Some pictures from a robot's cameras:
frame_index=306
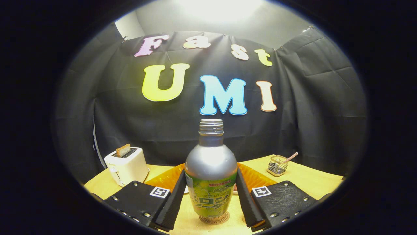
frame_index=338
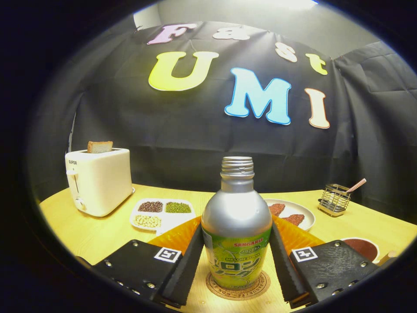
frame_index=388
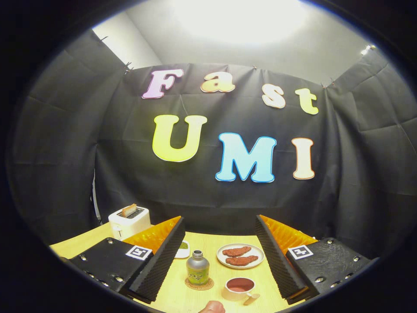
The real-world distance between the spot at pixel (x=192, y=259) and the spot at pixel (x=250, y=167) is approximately 598 millimetres.
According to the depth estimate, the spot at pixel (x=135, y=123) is 814 millimetres from the camera.
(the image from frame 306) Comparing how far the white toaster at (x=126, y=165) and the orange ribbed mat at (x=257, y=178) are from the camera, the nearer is the orange ribbed mat.
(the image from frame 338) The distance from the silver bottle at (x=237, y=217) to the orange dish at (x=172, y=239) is 59 millimetres.
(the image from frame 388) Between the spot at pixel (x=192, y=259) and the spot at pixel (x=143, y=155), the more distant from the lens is the spot at pixel (x=143, y=155).
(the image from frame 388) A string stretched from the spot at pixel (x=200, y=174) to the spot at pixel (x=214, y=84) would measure 688 millimetres.
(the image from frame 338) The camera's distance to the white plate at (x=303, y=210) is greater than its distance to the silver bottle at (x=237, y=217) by 222 millimetres.
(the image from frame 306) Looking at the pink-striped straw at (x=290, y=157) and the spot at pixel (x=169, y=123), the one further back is the spot at pixel (x=169, y=123).
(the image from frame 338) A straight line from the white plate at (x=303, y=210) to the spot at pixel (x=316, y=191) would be 305 millimetres long.
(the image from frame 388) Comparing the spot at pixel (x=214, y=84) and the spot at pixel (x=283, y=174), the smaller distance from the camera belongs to the spot at pixel (x=283, y=174).
